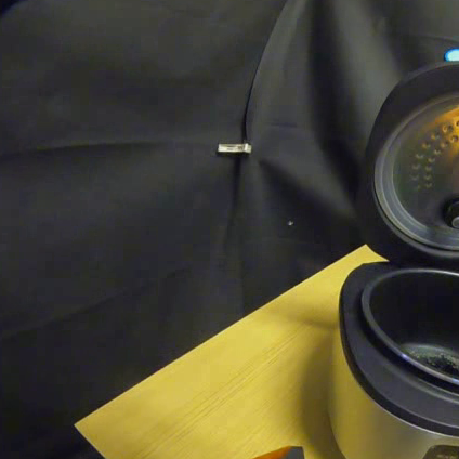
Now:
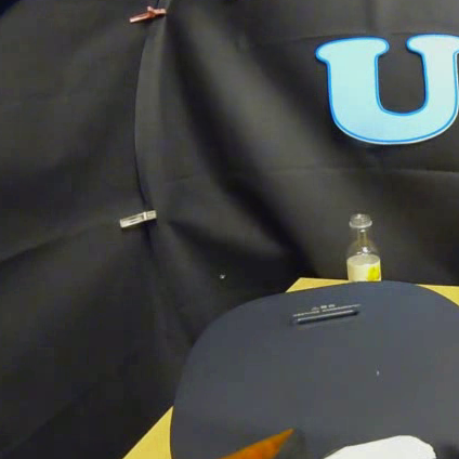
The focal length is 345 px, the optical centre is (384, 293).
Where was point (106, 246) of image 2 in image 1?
[198, 163]
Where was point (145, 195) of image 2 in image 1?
[247, 129]
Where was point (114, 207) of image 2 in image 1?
[218, 131]
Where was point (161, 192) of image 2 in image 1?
[262, 131]
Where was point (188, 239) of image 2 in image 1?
[272, 181]
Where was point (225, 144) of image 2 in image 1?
[338, 109]
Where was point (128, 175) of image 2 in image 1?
[238, 108]
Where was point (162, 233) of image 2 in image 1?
[251, 168]
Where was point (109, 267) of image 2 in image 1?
[189, 186]
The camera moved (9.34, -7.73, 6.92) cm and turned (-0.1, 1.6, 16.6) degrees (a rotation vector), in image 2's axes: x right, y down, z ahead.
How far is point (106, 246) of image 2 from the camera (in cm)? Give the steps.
In image 1: (198, 163)
Lens distortion: too large to triangulate
Estimated depth ≈ 61.5 cm
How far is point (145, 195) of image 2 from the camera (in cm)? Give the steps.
In image 1: (247, 129)
Lens distortion: too large to triangulate
Estimated depth ≈ 70.4 cm
